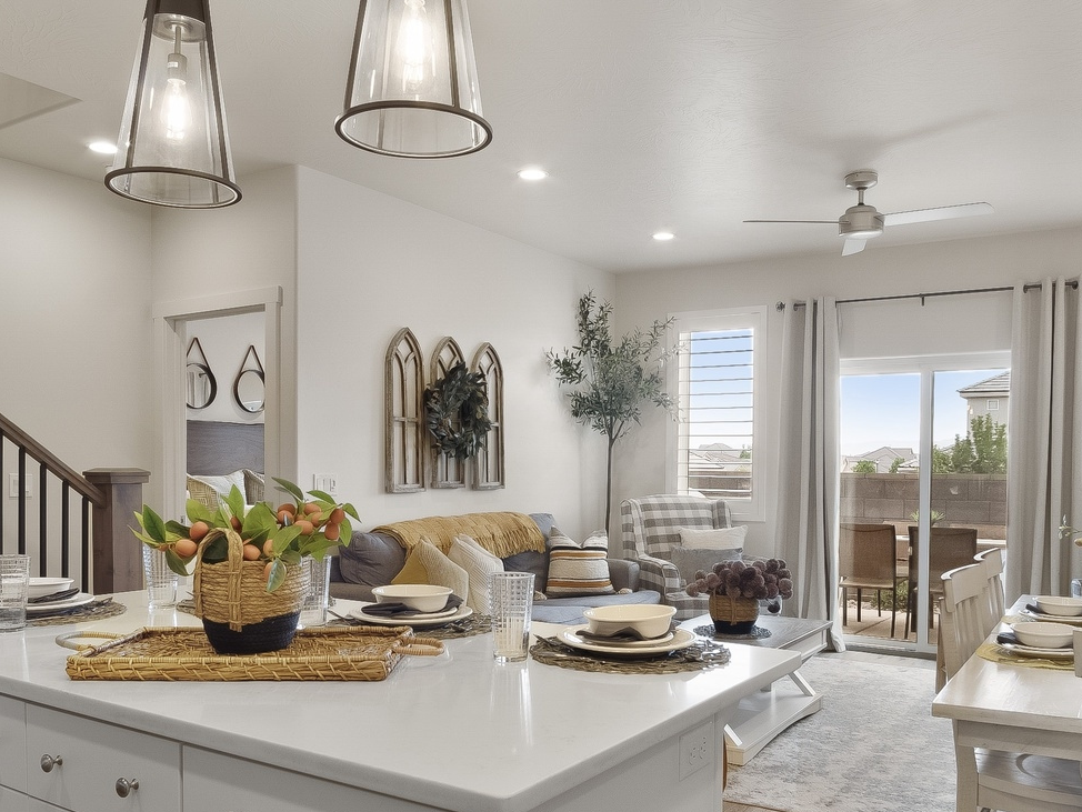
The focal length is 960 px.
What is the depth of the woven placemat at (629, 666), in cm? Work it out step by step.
Opposite edges: (530, 652), (729, 660)
Real span: about 34.7 cm
Span in pixels = sqrt((729 - 530)^2 + (660 - 652)^2) = 199 px
Depth = focal length * real span / span in pixels = 960 * 34.7 / 199 = 167.4 cm
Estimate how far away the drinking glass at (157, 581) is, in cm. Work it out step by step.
Opposite edges: (146, 544), (153, 610)
Real span: about 15.9 cm
Span in pixels = sqrt((153 - 146)^2 + (610 - 544)^2) = 66 px
Depth = focal length * real span / span in pixels = 960 * 15.9 / 66 = 231.3 cm
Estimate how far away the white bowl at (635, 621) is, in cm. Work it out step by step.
Opposite edges: (585, 613), (674, 613)
Real span: about 16.1 cm
Span in pixels = 674 - 585 = 89 px
Depth = focal length * real span / span in pixels = 960 * 16.1 / 89 = 173.7 cm
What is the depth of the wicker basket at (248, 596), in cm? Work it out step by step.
Opposite edges: (231, 530), (231, 654)
Real span: about 21.6 cm
Span in pixels = 654 - 530 = 124 px
Depth = focal length * real span / span in pixels = 960 * 21.6 / 124 = 167.2 cm
